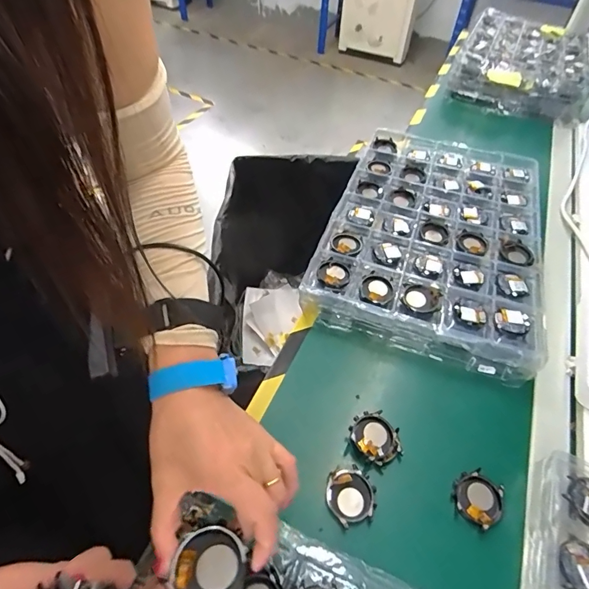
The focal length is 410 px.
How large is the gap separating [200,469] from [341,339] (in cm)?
29.1

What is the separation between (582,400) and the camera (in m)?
0.461

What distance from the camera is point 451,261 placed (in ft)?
1.895

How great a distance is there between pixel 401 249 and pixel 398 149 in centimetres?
26.0

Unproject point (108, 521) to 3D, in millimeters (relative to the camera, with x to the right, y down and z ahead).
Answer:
(-168, 205, 391)

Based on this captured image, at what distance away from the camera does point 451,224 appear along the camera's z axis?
2.030ft

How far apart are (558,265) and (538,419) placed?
0.278m

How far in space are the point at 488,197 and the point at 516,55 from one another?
617 mm

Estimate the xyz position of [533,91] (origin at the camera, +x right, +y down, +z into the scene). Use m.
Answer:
(0.546, -0.465, 0.905)

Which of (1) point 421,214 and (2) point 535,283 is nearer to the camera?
(2) point 535,283

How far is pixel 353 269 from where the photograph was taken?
55.1cm

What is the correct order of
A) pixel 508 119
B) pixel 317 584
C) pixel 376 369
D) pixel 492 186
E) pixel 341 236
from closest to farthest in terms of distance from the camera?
pixel 317 584, pixel 376 369, pixel 341 236, pixel 492 186, pixel 508 119

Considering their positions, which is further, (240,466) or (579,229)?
(579,229)

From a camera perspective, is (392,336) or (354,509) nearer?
(354,509)

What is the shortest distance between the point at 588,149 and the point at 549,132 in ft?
0.316

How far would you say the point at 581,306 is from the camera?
55.3cm

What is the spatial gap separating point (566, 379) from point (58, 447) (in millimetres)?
561

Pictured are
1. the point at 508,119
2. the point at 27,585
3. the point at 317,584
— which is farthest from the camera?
the point at 508,119

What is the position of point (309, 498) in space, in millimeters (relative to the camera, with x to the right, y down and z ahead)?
(16, 201, 418)

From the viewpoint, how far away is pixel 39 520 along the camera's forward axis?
374 mm

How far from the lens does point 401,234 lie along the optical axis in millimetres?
608

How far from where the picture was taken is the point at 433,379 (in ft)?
1.615

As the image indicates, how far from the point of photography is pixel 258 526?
26.4 centimetres
